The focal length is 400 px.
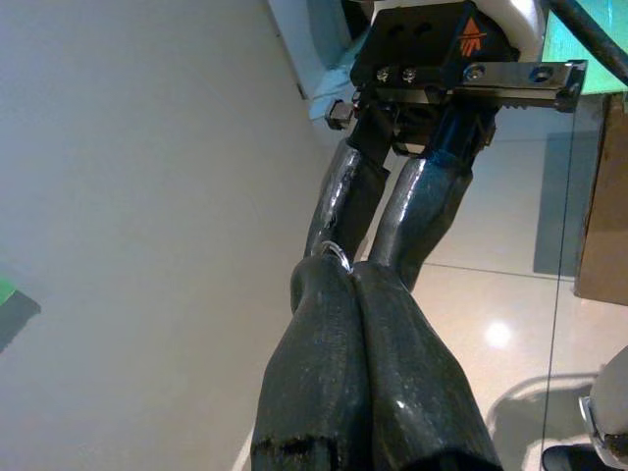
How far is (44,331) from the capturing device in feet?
1.509

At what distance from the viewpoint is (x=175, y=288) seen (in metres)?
0.618

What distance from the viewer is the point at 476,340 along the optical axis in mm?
862

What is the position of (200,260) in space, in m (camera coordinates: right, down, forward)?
(-0.193, 0.042, 0.660)

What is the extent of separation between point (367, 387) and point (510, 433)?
2.786 ft

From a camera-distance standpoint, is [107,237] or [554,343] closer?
[107,237]

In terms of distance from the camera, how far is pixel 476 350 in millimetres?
848

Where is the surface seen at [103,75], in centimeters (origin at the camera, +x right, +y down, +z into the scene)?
(-26.8, -20.1, 49.8)

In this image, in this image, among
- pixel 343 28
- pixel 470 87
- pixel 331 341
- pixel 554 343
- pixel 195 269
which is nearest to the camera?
pixel 331 341

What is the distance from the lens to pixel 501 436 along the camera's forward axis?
0.755 meters

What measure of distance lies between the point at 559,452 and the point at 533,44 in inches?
26.10

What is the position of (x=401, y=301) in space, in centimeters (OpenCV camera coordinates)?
(1.6, 1.2, 7.3)

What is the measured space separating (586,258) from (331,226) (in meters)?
0.771

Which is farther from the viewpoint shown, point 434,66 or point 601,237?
point 601,237

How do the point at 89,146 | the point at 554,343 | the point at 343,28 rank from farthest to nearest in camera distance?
the point at 343,28 > the point at 554,343 > the point at 89,146

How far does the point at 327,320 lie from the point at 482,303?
92.6cm

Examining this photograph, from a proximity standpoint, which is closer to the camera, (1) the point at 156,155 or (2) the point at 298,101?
(1) the point at 156,155

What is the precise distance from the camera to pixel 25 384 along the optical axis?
1.464 ft

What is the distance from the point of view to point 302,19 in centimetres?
90.5

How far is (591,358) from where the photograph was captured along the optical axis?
76.9cm

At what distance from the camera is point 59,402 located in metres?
0.479

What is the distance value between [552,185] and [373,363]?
108.2cm

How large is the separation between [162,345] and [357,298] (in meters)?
0.600
